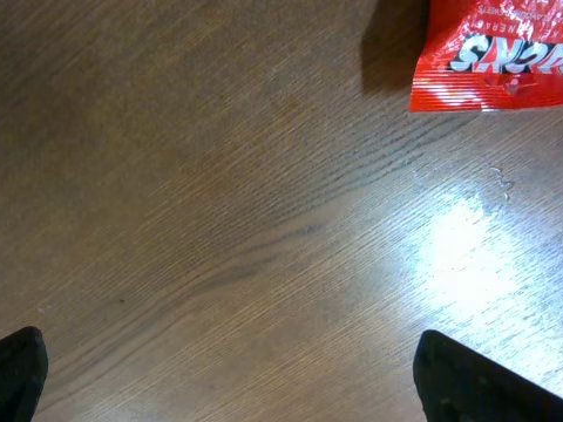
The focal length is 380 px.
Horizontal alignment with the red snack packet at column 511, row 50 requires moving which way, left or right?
right
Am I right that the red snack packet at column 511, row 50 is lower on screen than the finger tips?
no
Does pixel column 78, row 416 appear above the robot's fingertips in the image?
no
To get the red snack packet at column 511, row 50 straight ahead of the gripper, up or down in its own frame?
up
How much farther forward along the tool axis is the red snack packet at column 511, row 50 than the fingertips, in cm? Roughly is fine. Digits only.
14
